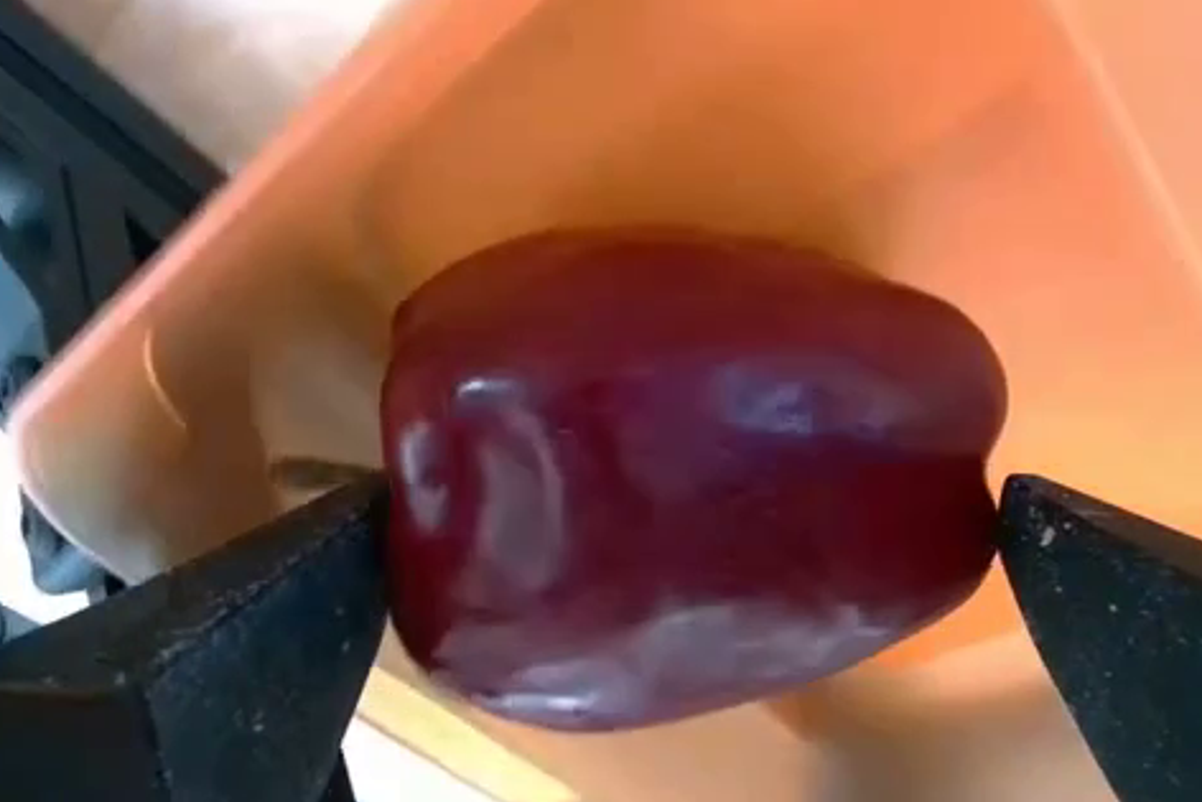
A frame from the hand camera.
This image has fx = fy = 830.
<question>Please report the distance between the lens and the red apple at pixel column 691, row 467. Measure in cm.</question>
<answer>I'd estimate 9.3 cm.</answer>
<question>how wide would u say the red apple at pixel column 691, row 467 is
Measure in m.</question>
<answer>Around 0.074 m across.</answer>
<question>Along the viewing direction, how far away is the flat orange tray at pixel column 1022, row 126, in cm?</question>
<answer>Maybe 12.7 cm.</answer>
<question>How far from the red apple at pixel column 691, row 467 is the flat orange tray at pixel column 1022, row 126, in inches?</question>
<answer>Close to 3.2 in.</answer>
